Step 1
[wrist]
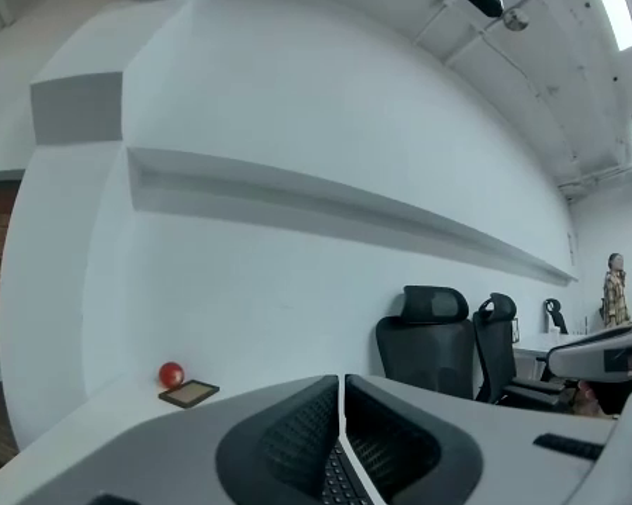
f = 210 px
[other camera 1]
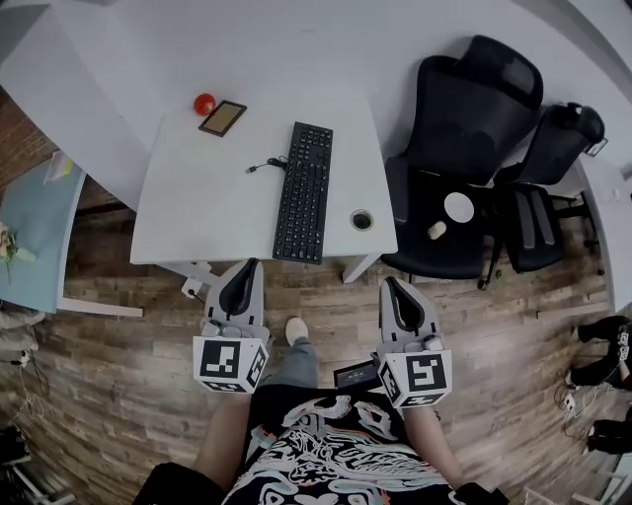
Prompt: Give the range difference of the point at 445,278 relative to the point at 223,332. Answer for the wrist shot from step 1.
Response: 39.2 centimeters

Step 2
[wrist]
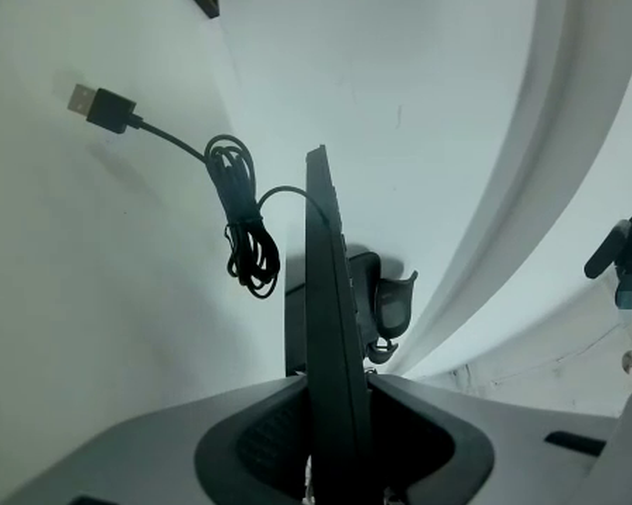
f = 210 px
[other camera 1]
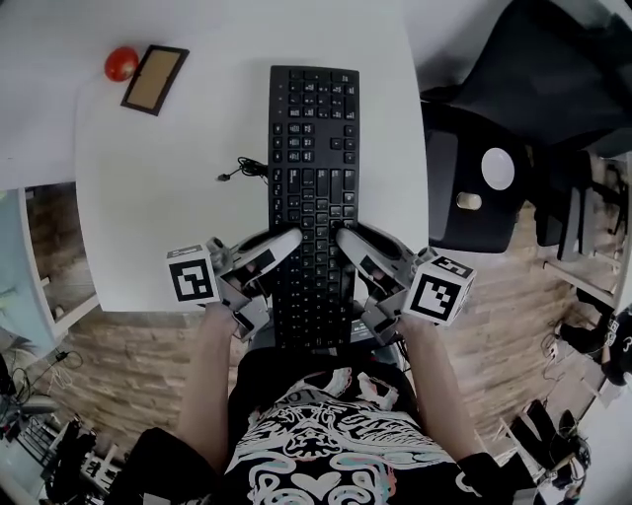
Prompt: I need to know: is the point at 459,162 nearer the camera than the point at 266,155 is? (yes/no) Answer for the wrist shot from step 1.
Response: No

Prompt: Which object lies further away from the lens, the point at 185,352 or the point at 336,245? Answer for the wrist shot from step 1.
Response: The point at 336,245

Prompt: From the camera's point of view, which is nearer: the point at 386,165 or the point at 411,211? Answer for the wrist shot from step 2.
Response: The point at 386,165

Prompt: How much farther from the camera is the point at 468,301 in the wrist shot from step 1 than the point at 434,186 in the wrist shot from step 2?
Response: 63.4 centimeters

